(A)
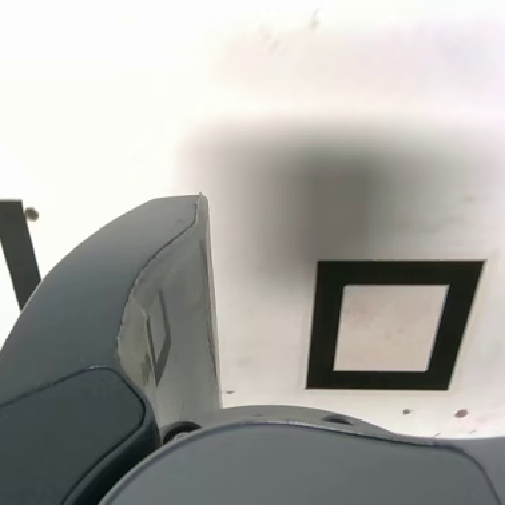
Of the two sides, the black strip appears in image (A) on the right.
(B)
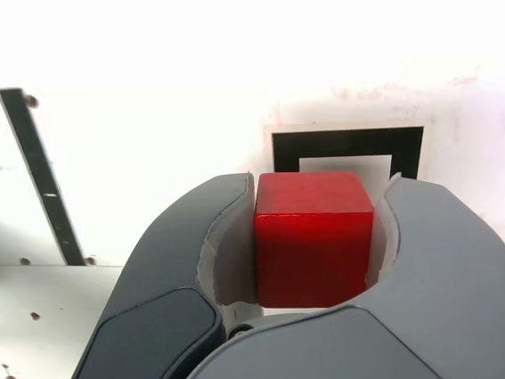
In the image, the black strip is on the left.
